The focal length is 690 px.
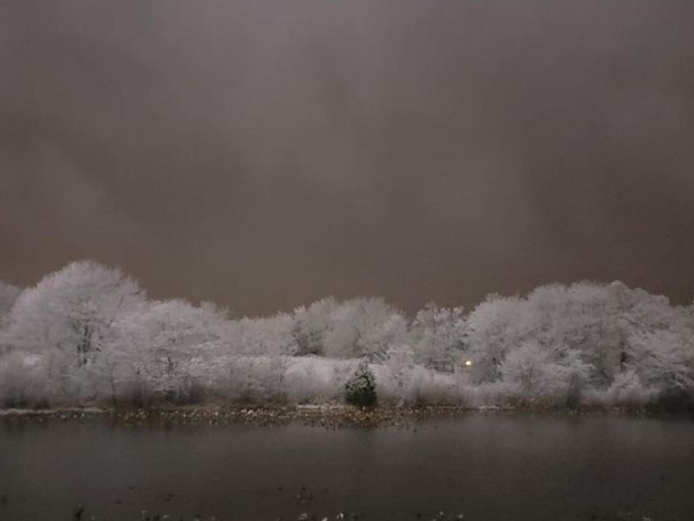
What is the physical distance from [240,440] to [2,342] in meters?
44.1

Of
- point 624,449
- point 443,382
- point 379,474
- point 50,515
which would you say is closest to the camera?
point 50,515

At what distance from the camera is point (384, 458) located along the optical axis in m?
38.6

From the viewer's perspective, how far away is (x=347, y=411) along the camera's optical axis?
63.5 meters

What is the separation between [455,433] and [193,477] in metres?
22.8

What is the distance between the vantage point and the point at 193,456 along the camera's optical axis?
3855cm

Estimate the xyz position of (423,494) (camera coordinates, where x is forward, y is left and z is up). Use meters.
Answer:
(29.21, -3.27, -10.04)

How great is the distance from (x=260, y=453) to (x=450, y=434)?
15.6 m

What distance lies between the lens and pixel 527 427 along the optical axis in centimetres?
5379

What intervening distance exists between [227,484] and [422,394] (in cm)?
4119

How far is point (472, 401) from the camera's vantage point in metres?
69.7

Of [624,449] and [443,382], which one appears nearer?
[624,449]

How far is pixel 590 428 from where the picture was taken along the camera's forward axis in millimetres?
53969

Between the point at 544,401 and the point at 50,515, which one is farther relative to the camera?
the point at 544,401

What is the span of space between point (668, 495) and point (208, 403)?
46131 millimetres

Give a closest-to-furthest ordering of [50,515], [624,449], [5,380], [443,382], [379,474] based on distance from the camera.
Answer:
[50,515] < [379,474] < [624,449] < [5,380] < [443,382]

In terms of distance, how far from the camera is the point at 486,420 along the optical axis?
5870cm

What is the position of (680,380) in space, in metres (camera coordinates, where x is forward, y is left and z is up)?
(76.69, -36.97, -13.40)

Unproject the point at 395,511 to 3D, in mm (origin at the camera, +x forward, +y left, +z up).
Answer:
(26639, -1886, -9815)

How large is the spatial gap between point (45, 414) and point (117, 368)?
32.0 feet

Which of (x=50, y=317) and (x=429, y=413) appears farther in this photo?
(x=50, y=317)

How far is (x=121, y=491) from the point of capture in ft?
96.2

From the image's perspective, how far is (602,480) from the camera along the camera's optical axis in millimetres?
32340
